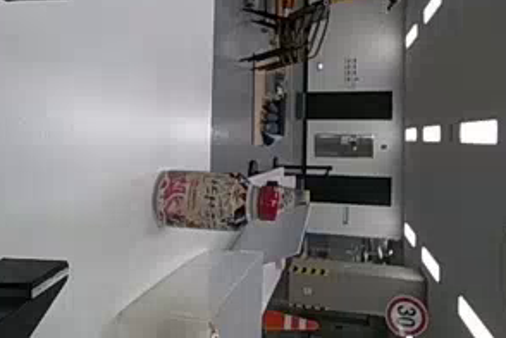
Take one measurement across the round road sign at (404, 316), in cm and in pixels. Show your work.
Physical size ≈ 45.2 cm
Endpoints: (386, 316), (427, 316)
Size in the image = 427 − 386 = 41 px
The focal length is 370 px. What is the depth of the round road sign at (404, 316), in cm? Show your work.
Distance = focal length × physical size ÷ size in the image = 370 × 45.2 ÷ 41 = 407.9 cm
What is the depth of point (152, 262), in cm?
42.2
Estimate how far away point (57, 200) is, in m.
0.278
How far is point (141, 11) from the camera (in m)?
0.394
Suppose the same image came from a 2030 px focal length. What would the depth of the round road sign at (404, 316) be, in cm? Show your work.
Distance = focal length × physical size ÷ size in the image = 2030 × 45.2 ÷ 41 = 2238.0 cm
